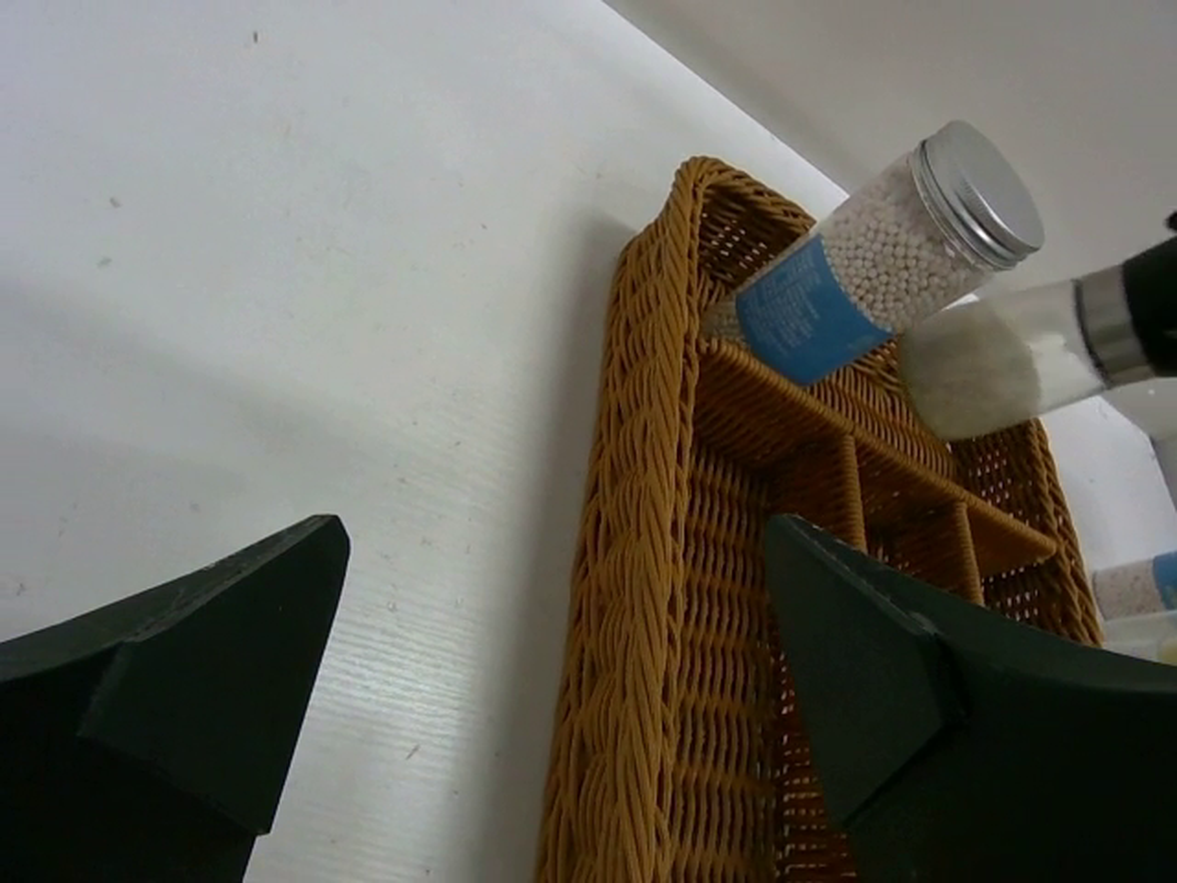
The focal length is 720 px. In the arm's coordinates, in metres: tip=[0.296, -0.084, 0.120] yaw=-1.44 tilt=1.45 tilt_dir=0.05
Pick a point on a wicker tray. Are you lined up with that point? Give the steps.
Wicker tray: at (664, 745)
Spot straight below the gripper: (369, 650)
Gap right in the image ≈ 0.069 m
Gap up in the image ≈ -0.030 m
Image right, in the arm's axes = (cos(yaw), sin(yaw)) = (cos(-1.44), sin(-1.44)) = (0.130, -0.991)
Image up, in the arm's axes = (-sin(yaw), cos(yaw)) = (0.991, 0.130)
Move = gap right × image right + gap up × image up = 0.069 × (0.130, -0.991) + (-0.030) × (0.991, 0.130) = (-0.021, -0.072) m
Target = tip + move = (0.296, -0.084) + (-0.021, -0.072) = (0.275, -0.156) m
Distance to move = √((-0.021)² + (-0.072)²) = 0.075 m
Lined up (within 0.02 m)? 0.075 ≥ 0.02, so no
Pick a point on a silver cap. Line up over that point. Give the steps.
Silver cap: at (975, 194)
Spot straight below the gripper: (369, 650)
Gap right in the image ≈ 0.133 m
Gap up in the image ≈ 0.140 m
Image right, in the arm's axes = (cos(yaw), sin(yaw)) = (cos(-1.44), sin(-1.44)) = (0.130, -0.991)
Image up, in the arm's axes = (-sin(yaw), cos(yaw)) = (0.991, 0.130)
Move = gap right × image right + gap up × image up = 0.133 × (0.130, -0.991) + 0.140 × (0.991, 0.130) = (0.156, -0.114) m
Target = tip + move = (0.296, -0.084) + (0.156, -0.114) = (0.452, -0.198) m
Distance to move = √(0.156² + (-0.114)²) = 0.193 m
Lined up before the move (within 0.02 m)? 0.193 ≥ 0.02, so no
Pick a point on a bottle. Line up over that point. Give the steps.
Bottle: at (1003, 359)
Spot straight below the gripper: (369, 650)
Gap right in the image ≈ 0.213 m
Gap up in the image ≈ 0.127 m
Image right, in the arm's axes = (cos(yaw), sin(yaw)) = (cos(-1.44), sin(-1.44)) = (0.130, -0.991)
Image up, in the arm's axes = (-sin(yaw), cos(yaw)) = (0.991, 0.130)
Move = gap right × image right + gap up × image up = 0.213 × (0.130, -0.991) + 0.127 × (0.991, 0.130) = (0.154, -0.195) m
Target = tip + move = (0.296, -0.084) + (0.154, -0.195) = (0.450, -0.279) m
Distance to move = √(0.154² + (-0.195)²) = 0.248 m
Lined up before the move (within 0.02 m)? 0.248 ≥ 0.02, so no
